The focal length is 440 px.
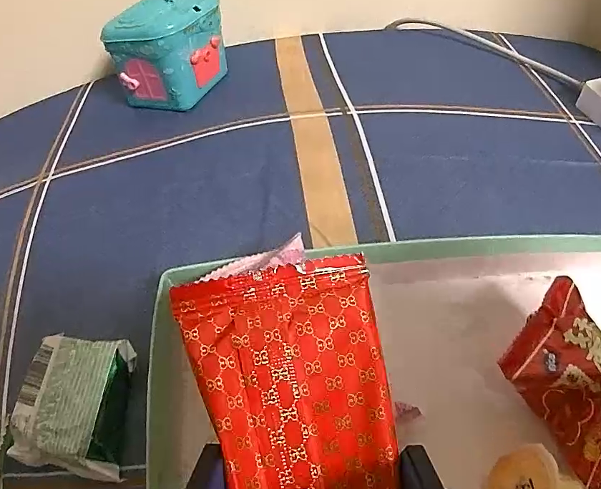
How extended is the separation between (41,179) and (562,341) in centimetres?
36.2

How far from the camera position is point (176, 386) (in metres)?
0.189

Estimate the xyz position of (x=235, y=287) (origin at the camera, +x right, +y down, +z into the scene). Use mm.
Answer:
(-18, 12, 124)

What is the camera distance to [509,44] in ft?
1.342

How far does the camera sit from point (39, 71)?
382 millimetres

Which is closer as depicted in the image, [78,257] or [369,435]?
[369,435]

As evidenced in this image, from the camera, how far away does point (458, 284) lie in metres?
0.223

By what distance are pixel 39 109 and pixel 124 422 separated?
1.185 feet

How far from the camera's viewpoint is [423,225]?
9.86 inches

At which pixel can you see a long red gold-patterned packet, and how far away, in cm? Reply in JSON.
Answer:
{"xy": [298, 417], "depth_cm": 10.7}

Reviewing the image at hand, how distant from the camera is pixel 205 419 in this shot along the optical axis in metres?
0.185

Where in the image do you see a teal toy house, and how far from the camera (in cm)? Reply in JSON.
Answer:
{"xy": [166, 50], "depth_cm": 29.4}

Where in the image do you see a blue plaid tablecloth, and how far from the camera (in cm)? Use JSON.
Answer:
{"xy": [455, 174], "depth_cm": 27.6}

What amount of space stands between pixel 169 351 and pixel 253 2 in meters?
0.349

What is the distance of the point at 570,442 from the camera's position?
0.490 ft

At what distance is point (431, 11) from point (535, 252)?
32.2 centimetres

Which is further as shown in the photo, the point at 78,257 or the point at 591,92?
the point at 591,92

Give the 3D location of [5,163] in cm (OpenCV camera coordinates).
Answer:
(-26.7, -9.0, 33.6)

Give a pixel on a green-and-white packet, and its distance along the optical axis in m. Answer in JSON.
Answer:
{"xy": [75, 411], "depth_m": 0.169}

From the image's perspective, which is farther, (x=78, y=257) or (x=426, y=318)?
(x=78, y=257)

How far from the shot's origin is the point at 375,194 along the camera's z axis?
0.266 metres

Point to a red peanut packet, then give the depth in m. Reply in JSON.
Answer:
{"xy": [569, 381], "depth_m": 0.147}
